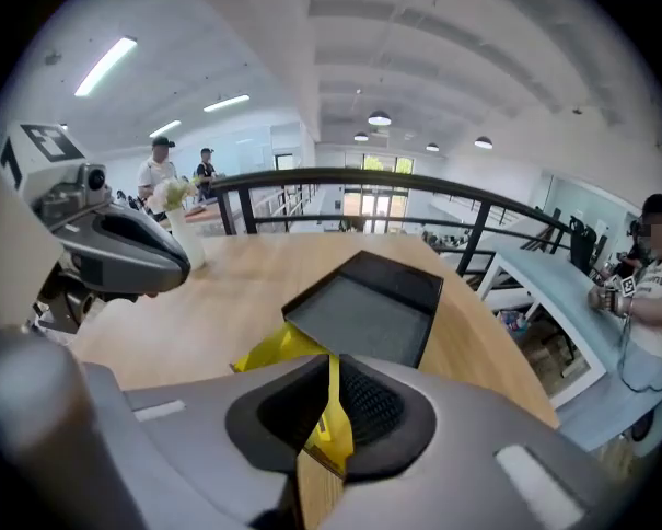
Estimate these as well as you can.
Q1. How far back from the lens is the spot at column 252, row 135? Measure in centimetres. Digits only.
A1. 378.2

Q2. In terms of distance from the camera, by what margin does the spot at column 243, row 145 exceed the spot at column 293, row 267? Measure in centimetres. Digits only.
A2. 342.5

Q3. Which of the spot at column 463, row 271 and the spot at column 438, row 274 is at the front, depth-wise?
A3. spot at column 438, row 274

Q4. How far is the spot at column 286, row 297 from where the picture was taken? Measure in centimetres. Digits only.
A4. 37.6

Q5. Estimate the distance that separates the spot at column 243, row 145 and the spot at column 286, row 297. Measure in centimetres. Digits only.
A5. 558.6

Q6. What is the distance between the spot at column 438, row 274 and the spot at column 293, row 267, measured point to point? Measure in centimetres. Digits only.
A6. 44.2

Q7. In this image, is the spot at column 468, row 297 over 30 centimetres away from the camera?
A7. Yep

